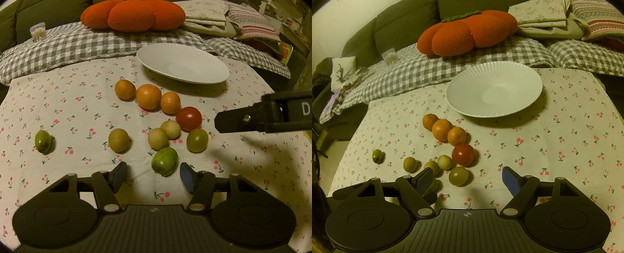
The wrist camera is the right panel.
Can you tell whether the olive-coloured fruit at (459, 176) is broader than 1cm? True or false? True.
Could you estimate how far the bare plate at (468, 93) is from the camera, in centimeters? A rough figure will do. 33cm.
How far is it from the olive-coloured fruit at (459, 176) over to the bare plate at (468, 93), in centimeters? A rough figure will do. 20cm.
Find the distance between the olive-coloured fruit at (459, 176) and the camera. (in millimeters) 211mm.
